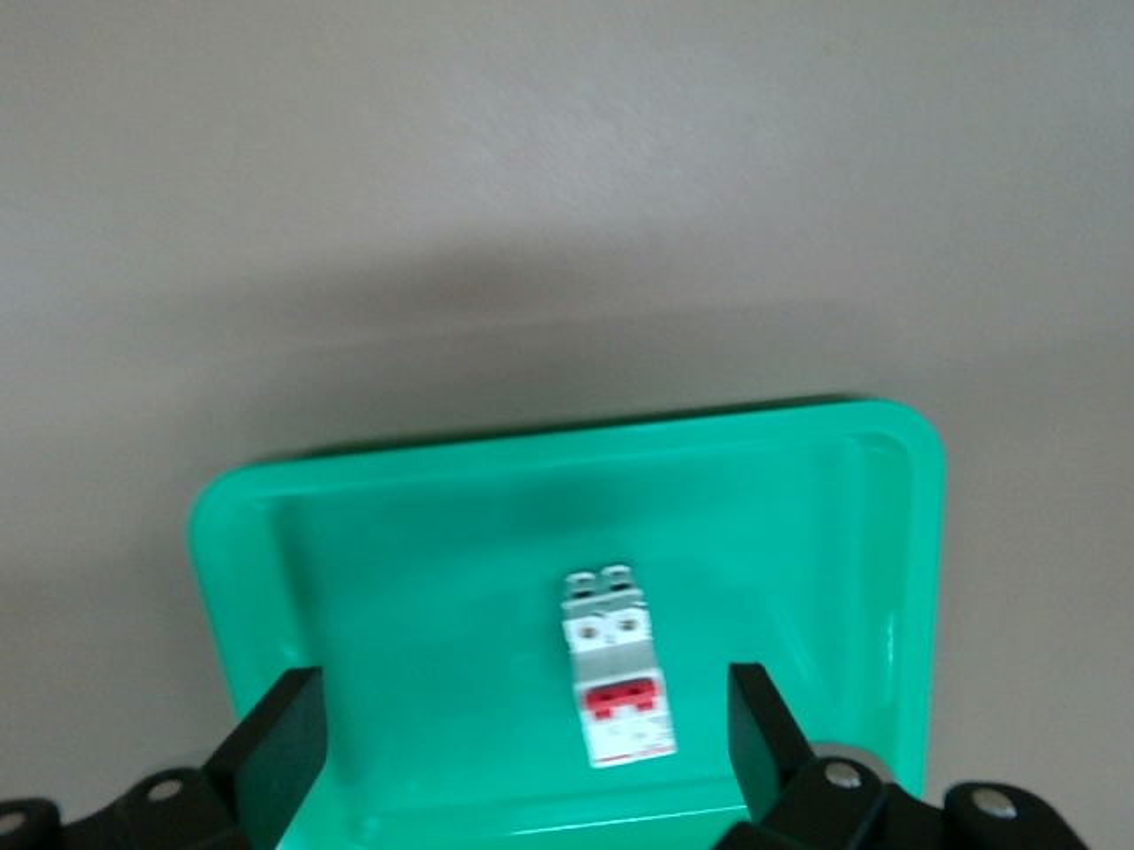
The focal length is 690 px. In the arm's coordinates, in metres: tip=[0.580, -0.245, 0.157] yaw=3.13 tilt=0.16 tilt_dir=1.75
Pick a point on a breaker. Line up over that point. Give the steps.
Breaker: at (619, 666)
Going straight down, the gripper lands at: (533, 460)
Gap right in the image ≈ 0.035 m
Gap up in the image ≈ -0.074 m
Image right, in the arm's axes = (cos(yaw), sin(yaw)) = (cos(3.13), sin(3.13)) = (-1.000, 0.012)
Image up, in the arm's axes = (-sin(yaw), cos(yaw)) = (-0.012, -1.000)
Move = gap right × image right + gap up × image up = 0.035 × (-1.000, 0.012) + (-0.074) × (-0.012, -1.000) = (-0.034, 0.074) m
Goal = tip + move = (0.580, -0.245) + (-0.034, 0.074) = (0.546, -0.171) m
Length of the move = √((-0.034)² + 0.074²) = 0.081 m
Lined up already (within 0.02 m)? 0.081 ≥ 0.02, so no
